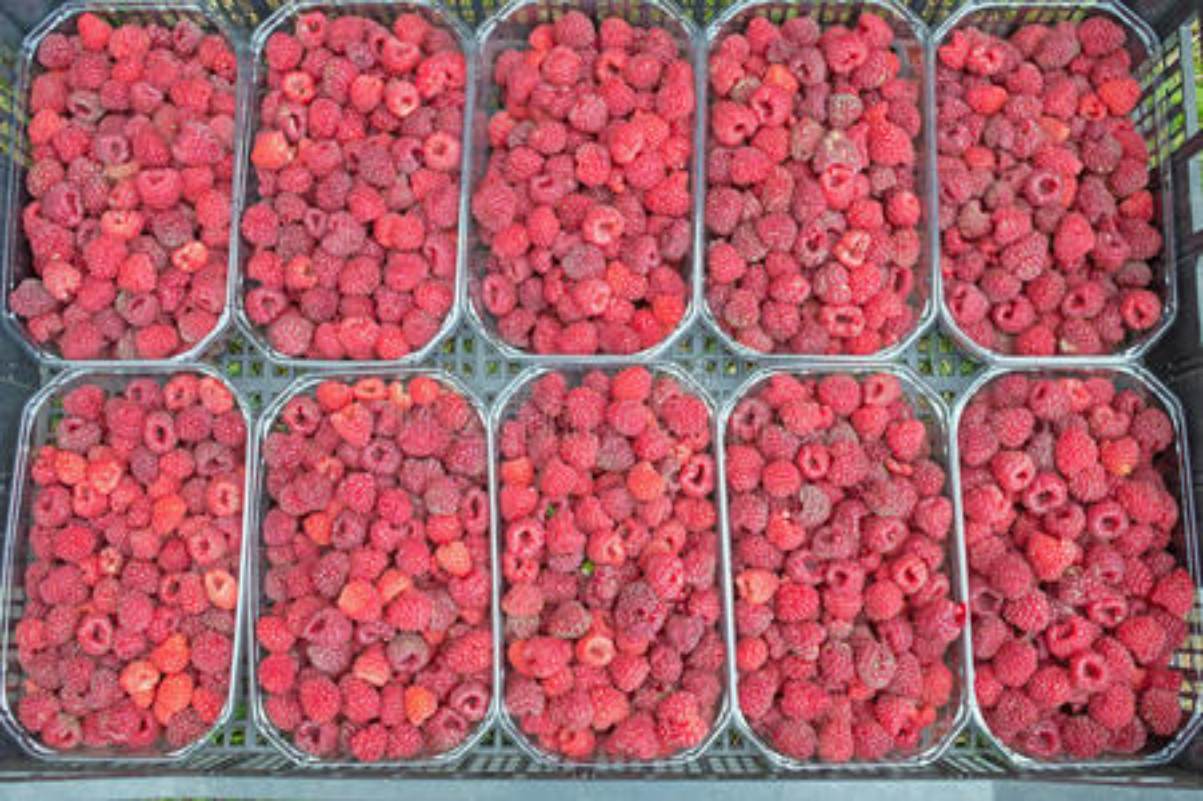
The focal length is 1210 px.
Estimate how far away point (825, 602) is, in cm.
54.2
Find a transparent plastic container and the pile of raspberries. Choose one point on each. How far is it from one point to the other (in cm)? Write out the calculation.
Transparent plastic container: pixel (500, 583), depth ~ 55.0 cm
Pile of raspberries: pixel (612, 567), depth ~ 54.2 cm
Gap across the image ~ 5.2 cm
Depth gap = 55.0 - 54.2 = 0.8 cm
Distance = sqrt(gap across the image**2 + depth gap**2) = sqrt(5.2**2 + 0.8**2) = 5.3 cm
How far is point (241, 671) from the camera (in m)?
0.572
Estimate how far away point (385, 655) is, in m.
0.540
